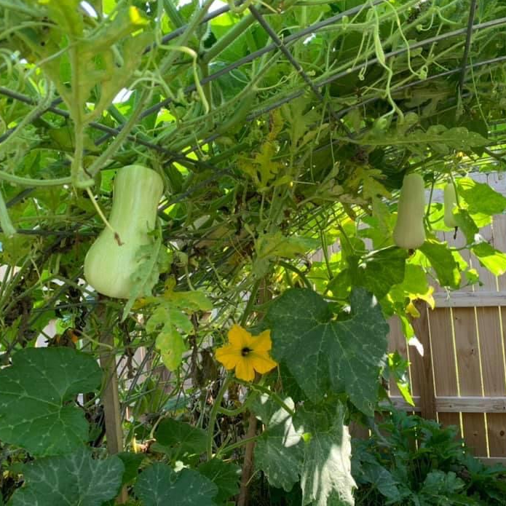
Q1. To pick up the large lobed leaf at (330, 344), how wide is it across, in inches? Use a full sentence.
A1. From the image, the width of the large lobed leaf at (330, 344) is estimated at 9.3 inches.

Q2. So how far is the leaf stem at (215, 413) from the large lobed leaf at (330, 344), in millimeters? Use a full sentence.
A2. Going straight from the leaf stem at (215, 413) to the large lobed leaf at (330, 344) covers 392 millimeters.

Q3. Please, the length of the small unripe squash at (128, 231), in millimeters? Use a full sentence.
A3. The maximum extent of the small unripe squash at (128, 231) is roughly 216 millimeters.

